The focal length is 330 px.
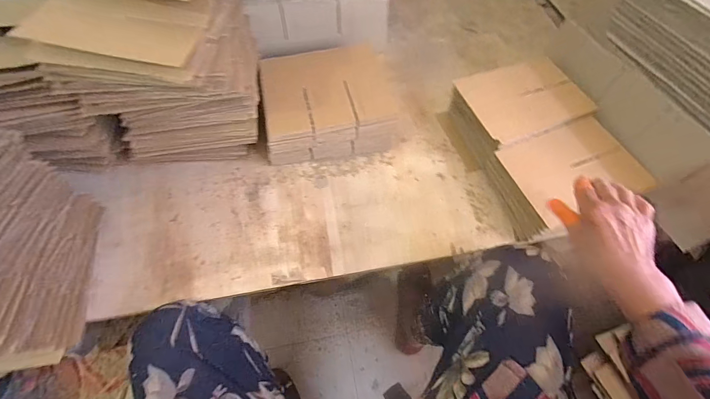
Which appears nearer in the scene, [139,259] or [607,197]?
[607,197]

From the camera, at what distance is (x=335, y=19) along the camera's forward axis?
679 mm

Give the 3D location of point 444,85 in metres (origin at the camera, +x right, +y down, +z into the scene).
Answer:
(0.188, -0.242, 0.698)

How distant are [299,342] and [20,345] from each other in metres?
0.51

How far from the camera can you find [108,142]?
56.0 cm

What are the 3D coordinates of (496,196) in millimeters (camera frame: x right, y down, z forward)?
(250, -5, 580)

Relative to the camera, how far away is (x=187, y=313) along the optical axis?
466mm

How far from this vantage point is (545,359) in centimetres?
36.8

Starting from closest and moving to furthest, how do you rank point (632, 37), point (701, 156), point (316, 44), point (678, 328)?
point (678, 328)
point (701, 156)
point (632, 37)
point (316, 44)

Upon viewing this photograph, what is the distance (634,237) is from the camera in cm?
35.7

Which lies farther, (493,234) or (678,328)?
(493,234)

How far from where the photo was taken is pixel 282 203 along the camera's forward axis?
580 millimetres

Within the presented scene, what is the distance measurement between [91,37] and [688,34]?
0.79 m

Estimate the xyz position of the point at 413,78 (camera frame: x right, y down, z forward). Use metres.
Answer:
(0.126, -0.262, 0.712)

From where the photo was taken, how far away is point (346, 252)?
0.54 m

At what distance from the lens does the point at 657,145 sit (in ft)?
1.65

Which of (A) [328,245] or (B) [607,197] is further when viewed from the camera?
(A) [328,245]

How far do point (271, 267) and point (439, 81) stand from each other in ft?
1.67

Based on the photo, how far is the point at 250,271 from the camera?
1.732 feet

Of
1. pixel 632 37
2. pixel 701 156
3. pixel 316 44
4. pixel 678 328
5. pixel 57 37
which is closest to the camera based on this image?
pixel 678 328

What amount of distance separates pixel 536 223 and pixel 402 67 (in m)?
0.43

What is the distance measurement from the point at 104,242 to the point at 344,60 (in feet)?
1.72

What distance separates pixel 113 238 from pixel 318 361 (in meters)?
0.50
